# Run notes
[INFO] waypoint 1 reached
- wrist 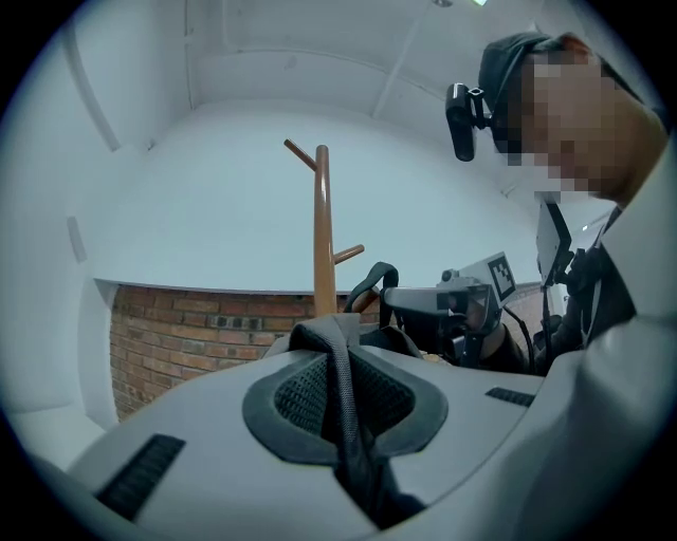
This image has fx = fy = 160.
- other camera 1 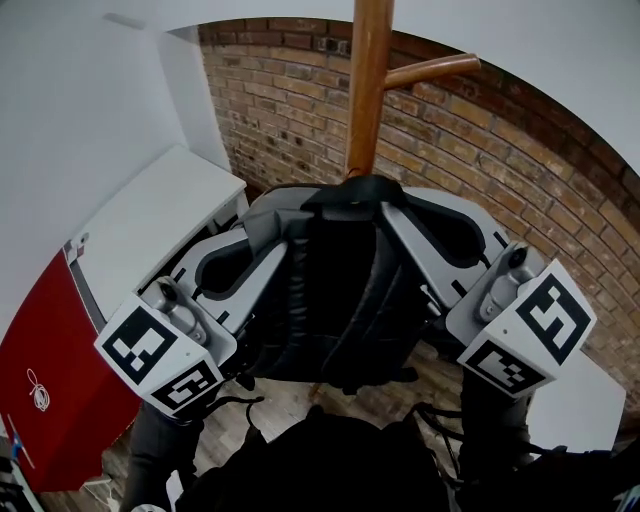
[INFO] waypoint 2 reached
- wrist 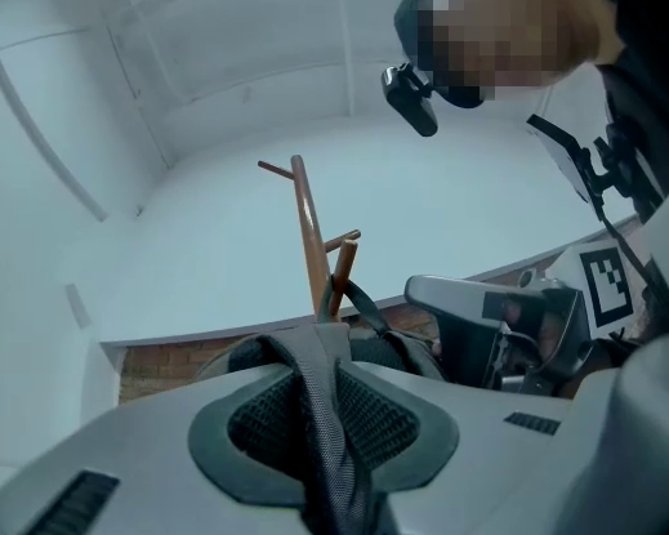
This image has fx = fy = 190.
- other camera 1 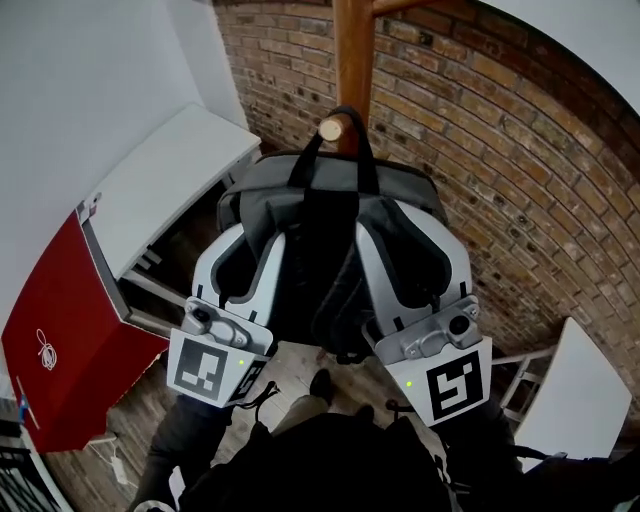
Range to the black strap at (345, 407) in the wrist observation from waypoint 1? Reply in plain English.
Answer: It's roughly 86 mm from the lens.
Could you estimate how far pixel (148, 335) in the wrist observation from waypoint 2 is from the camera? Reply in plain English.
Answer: 543 mm from the camera.
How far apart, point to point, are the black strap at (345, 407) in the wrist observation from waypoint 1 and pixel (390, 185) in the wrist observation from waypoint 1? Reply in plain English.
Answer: Just about 975 mm.
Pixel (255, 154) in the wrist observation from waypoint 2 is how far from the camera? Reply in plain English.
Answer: It's roughly 1195 mm from the lens.
